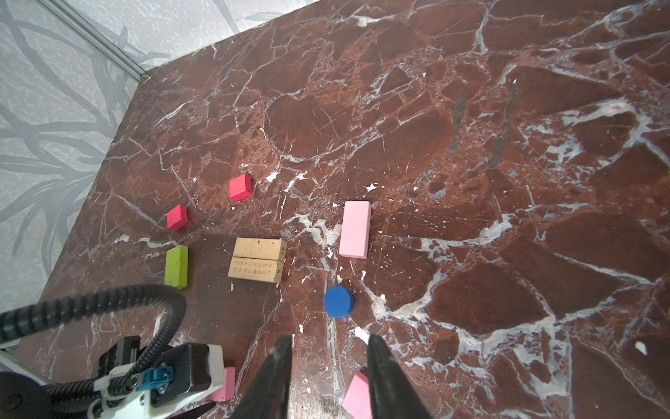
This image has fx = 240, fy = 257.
- Keeping the pale pink bar near <357, 208> where it is, which way must the lime-green bar near <178, 254> be moved to reach it, right or left?
- Right.
- Quick one: in the image, is the lime-green bar near <178, 254> right of the blue disc near <338, 300> or left of it?
- Left.
- Against the lime-green bar near <178, 254> as a reference, what is the depth of the blue disc near <338, 300> relative to the camera? Answer farther or closer.
- Closer.
- In the image, to move the pale pink bar near <357, 208> to the blue disc near <338, 300>, is the direction down or up?
- Down.
- Robot gripper fingers open to 2 centimeters: is the blue disc near <338, 300> too wide to fit between them?
- Yep.
- Hey, quick question: would the pale pink bar near <357, 208> be narrow enough for the gripper if the fingers open to 7 centimeters?
- Yep.
